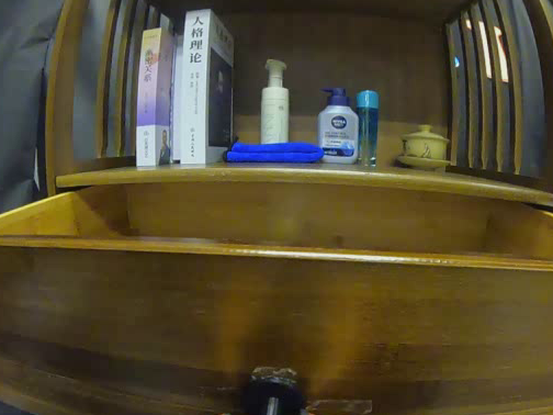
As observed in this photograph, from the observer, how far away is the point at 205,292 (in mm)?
128

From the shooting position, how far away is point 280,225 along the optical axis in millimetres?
425

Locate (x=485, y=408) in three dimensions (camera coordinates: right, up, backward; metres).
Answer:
(0.102, -0.104, -0.124)

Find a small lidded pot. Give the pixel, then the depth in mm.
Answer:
[424, 147], 516 mm

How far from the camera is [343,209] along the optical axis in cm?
41.3

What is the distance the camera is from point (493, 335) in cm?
11.9

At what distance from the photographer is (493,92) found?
42.3 centimetres

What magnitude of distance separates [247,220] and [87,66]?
757mm

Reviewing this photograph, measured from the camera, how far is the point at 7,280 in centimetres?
13.8

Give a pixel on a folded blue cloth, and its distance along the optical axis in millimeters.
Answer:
[274,152], 494 millimeters

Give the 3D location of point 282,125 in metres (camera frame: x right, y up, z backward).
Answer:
(0.009, 0.148, -0.551)

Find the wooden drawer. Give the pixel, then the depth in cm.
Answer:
(300, 320), 12.6 cm

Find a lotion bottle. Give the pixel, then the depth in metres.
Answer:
(338, 126), 0.524 metres

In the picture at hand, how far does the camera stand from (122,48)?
459mm

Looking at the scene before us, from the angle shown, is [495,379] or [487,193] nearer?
[495,379]

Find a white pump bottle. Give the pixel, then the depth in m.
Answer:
(274, 103), 0.546 m

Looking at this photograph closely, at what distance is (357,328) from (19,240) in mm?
155

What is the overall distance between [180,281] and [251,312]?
1.18 inches

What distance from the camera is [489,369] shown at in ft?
0.398

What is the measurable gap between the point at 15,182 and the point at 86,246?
87.7cm

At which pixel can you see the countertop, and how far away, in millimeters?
[311,177], 316 millimeters

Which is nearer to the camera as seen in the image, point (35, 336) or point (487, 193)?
point (35, 336)
